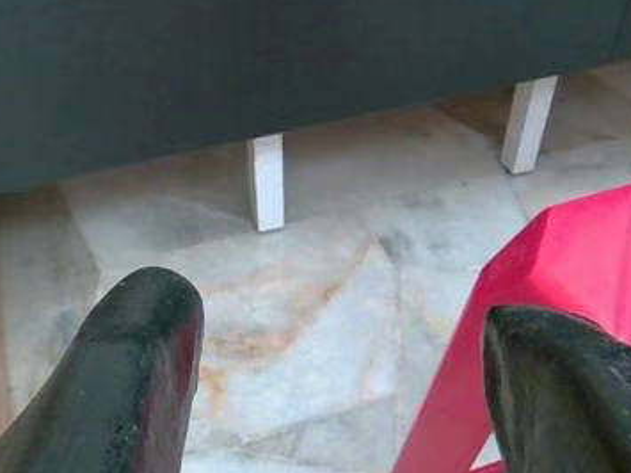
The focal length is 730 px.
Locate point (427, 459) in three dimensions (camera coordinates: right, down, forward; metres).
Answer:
(0.065, 0.130, 0.417)

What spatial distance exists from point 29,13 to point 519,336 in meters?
0.60

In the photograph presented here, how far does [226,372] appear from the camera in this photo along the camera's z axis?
2.642 feet

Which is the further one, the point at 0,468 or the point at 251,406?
the point at 251,406

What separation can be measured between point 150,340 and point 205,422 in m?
0.71

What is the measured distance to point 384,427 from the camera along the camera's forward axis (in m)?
0.76

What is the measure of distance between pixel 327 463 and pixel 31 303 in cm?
42.0

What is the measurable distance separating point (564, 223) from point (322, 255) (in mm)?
638

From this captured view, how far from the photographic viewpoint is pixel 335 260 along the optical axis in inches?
37.17

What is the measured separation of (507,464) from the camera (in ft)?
0.32

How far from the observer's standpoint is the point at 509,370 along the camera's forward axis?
0.09 meters

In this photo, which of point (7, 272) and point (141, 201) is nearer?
point (7, 272)

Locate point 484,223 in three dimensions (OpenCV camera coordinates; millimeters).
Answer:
(231, -17, 1007)

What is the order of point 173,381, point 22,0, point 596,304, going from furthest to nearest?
1. point 22,0
2. point 596,304
3. point 173,381

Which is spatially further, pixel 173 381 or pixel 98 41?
pixel 98 41

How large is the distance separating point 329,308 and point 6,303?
39.7 centimetres

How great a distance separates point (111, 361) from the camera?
0.234ft

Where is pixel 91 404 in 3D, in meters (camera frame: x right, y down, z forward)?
(-0.021, 0.015, 0.065)

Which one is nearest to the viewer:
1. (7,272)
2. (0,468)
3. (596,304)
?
(0,468)

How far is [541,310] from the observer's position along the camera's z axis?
0.312 ft

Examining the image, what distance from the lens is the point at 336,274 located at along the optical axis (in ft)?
3.03

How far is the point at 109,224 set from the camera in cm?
98.9
